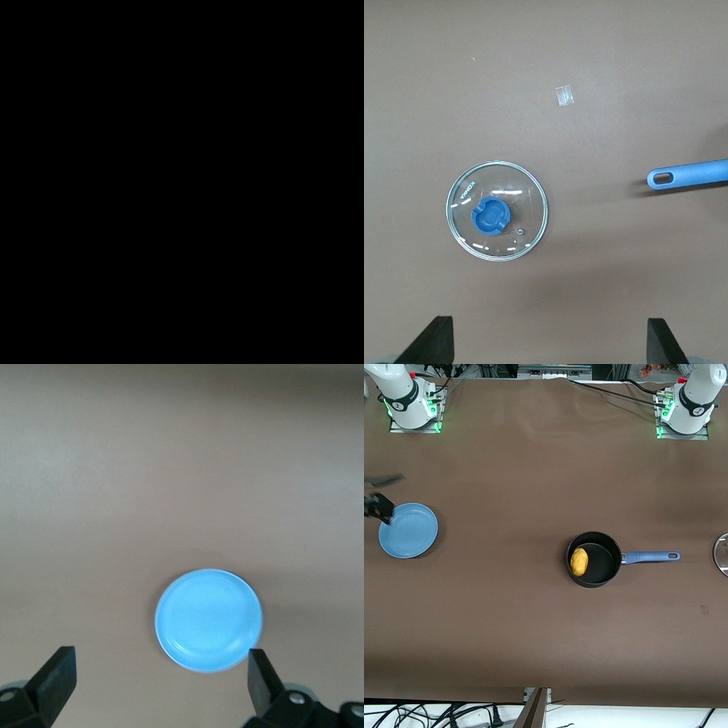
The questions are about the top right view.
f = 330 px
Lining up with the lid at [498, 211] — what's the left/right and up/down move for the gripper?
left 4.2 inches, up 0.5 inches
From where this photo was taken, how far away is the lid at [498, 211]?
~20.3 inches
